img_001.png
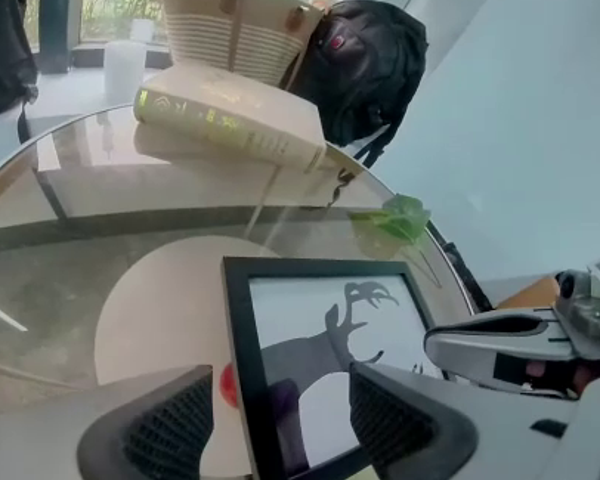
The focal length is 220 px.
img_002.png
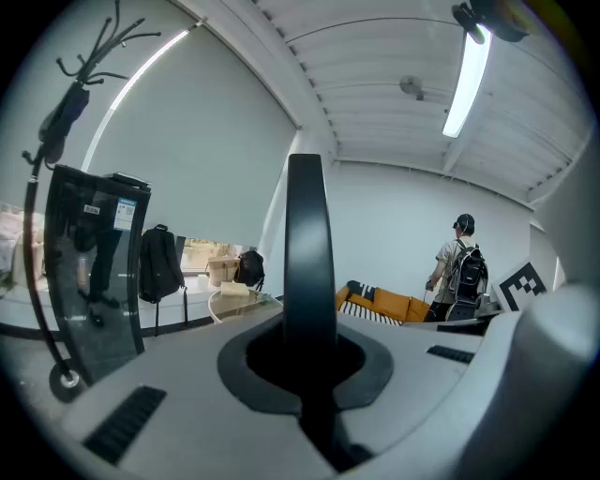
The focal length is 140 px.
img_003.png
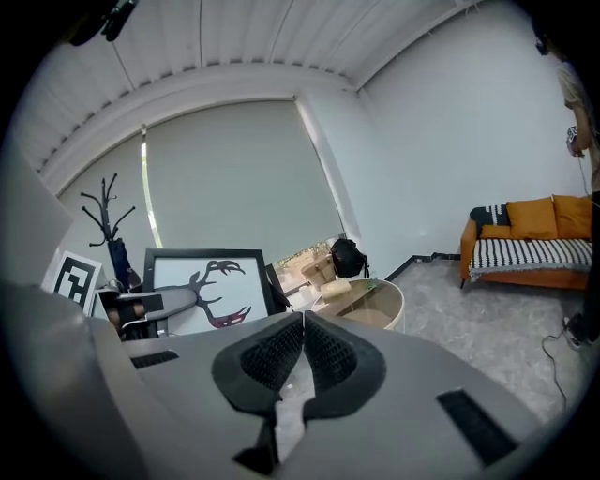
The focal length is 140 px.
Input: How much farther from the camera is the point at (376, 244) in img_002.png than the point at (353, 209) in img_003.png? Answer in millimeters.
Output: 788 mm
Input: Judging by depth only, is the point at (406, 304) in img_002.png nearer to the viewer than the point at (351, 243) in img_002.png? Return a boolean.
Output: True
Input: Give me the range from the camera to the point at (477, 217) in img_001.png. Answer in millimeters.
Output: 1349 mm
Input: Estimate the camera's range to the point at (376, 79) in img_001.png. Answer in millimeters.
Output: 415 mm
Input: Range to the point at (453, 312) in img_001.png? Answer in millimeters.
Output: 297 mm
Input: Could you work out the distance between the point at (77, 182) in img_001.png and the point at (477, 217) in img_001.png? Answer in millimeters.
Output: 1880 mm
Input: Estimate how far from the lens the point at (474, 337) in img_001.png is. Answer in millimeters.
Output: 128 mm
